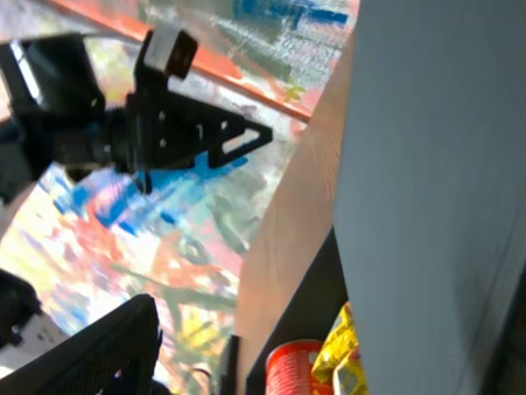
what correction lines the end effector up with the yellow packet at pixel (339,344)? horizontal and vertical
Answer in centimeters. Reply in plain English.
Just 3.3 centimeters to the right and 14.8 centimeters down.
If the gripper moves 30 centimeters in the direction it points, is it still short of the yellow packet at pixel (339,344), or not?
No
